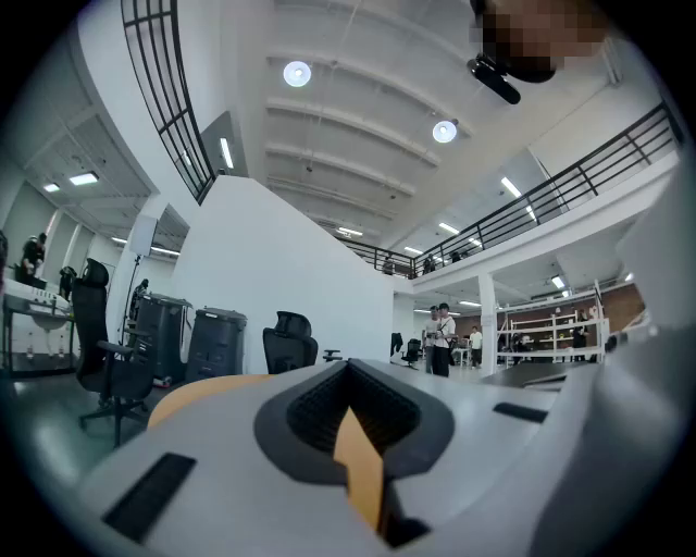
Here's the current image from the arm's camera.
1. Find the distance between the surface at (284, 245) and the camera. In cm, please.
290.3 centimeters.
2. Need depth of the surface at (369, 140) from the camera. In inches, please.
176.7 inches.
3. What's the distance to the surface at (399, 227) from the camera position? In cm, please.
796.6 centimeters.
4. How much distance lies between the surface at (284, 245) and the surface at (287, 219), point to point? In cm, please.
59.4 centimeters.
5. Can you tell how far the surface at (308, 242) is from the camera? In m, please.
3.116 meters.
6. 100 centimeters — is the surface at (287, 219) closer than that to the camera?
No.
